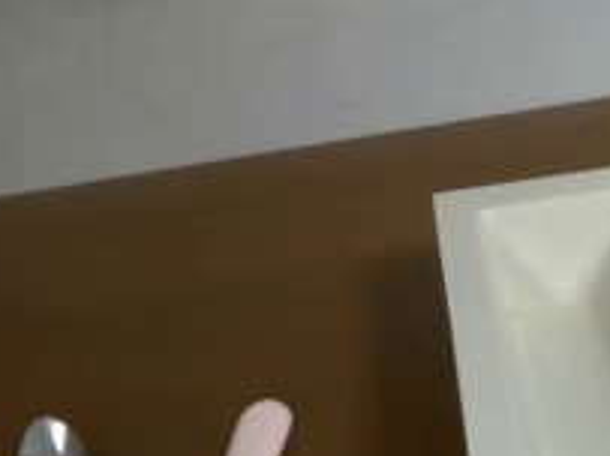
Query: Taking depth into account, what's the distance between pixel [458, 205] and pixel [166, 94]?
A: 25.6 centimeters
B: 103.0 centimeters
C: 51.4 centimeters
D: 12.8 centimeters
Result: A
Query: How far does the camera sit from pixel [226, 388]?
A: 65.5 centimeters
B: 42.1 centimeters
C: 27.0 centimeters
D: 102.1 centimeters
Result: B
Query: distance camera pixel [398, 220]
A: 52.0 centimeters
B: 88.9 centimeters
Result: A
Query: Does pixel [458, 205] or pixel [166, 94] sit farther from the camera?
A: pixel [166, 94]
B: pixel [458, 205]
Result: A
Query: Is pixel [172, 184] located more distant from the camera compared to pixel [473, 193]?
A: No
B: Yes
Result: B
